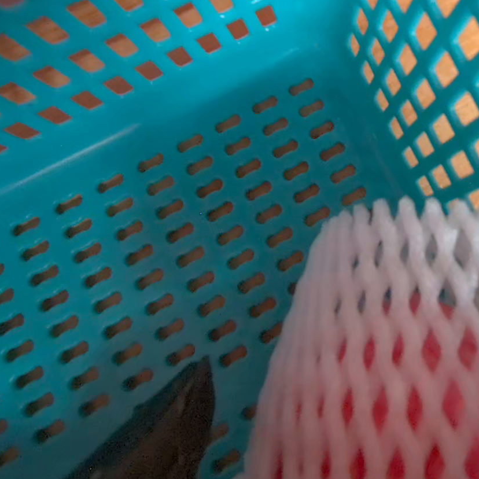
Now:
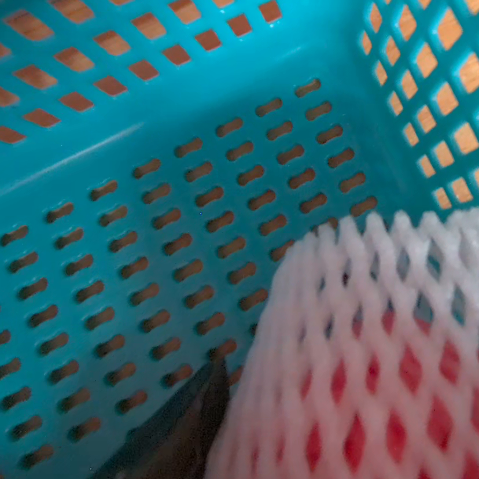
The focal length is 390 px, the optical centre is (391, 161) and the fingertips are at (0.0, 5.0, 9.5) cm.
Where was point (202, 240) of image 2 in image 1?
[203, 228]
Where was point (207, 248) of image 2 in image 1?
[208, 236]
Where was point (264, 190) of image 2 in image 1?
[260, 181]
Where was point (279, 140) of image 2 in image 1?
[274, 136]
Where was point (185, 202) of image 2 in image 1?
[187, 193]
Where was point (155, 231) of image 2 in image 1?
[159, 220]
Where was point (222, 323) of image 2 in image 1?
[222, 305]
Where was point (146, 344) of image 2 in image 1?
[152, 325]
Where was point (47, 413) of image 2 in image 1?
[59, 391]
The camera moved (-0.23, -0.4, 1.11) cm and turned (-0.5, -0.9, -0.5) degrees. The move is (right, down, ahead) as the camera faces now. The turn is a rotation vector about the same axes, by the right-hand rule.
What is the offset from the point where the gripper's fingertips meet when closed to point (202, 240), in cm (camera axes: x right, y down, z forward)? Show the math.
In image 1: (203, 228)
Lens distortion: small
Without the rotation = (203, 228) rotated by (0.5, 0.9, 0.5) degrees = (210, 222)
Disparity in y = 222 - 240 = -18 px
Pixels from centre = 222 - 161 = 61 px
Depth = (focal length * move down - pixels from centre * move ahead) / disparity = (390 * (-0.4) - 61 * 1.11) / (-18) = (-156 - 67.71) / (-18) = -223.71 / (-18) = 12.4 cm
Right of the camera: about -6.0 cm
Down from the camera: about 2.3 cm
Offset = (right, down, depth) - fingertips = (-6.0, 2.3, 12.4) - (0.0, 5.0, 9.5) = (-6.0, -2.7, 2.9) cm
Is that point where the fingertips would close? no
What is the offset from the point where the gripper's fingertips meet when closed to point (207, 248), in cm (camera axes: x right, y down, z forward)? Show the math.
In image 1: (208, 236)
Lens distortion: small
Without the rotation = (208, 236) rotated by (0.5, 0.9, 0.5) degrees = (215, 230)
Disparity in y = 230 - 248 = -18 px
Pixels from centre = 230 - 161 = 69 px
Depth = (focal length * move down - pixels from centre * move ahead) / disparity = (390 * (-0.4) - 69 * 1.11) / (-18) = (-156 - 76.59) / (-18) = -232.59 / (-18) = 12.9 cm
Right of the camera: about -6.1 cm
Down from the camera: about 2.7 cm
Offset = (right, down, depth) - fingertips = (-6.1, 2.7, 12.9) - (0.0, 5.0, 9.5) = (-6.1, -2.3, 3.4) cm
Is that point where the fingertips would close? no
